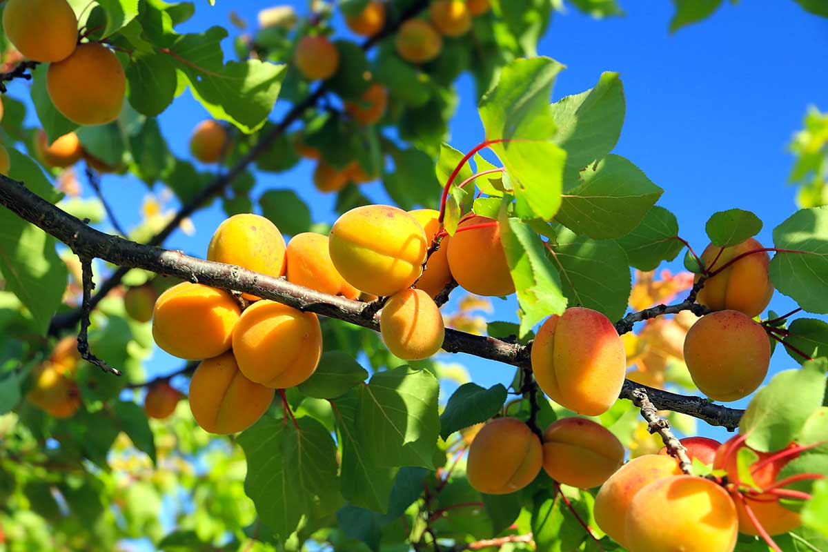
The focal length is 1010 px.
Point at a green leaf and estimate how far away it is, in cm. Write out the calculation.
Position in the image: (289, 471)
Edges: (286, 539), (287, 423)
Apparent size = √((287 − 286)² + (539 − 423)²) = 116 px
Real size ≈ 6.2 cm
Distance from the camera = focal length × real size / apparent size = 1010 × 6.2 / 116 = 54.0 cm
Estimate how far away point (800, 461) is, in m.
0.39
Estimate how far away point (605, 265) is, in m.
0.49
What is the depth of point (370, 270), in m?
0.44
